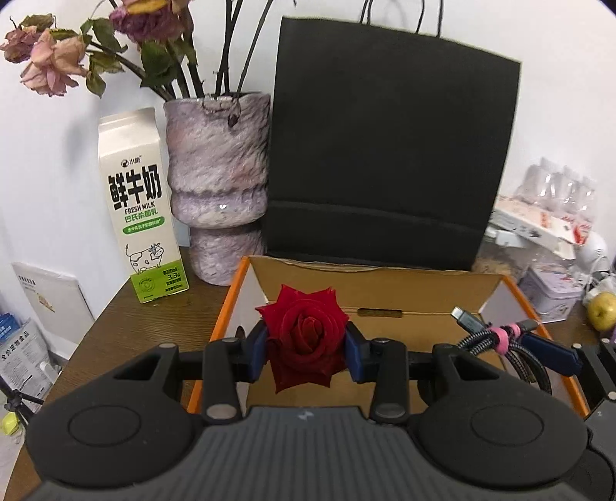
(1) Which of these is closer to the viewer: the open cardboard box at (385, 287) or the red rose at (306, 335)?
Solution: the red rose
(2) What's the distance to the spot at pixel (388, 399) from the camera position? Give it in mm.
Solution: ~65 millimetres
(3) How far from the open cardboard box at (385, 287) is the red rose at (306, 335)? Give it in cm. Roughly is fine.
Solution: ~21 centimetres
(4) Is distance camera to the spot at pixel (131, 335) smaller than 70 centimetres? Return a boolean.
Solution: true
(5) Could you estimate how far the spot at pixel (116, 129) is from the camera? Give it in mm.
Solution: ~240 millimetres
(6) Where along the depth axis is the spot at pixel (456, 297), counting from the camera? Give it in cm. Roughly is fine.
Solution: ~33 centimetres
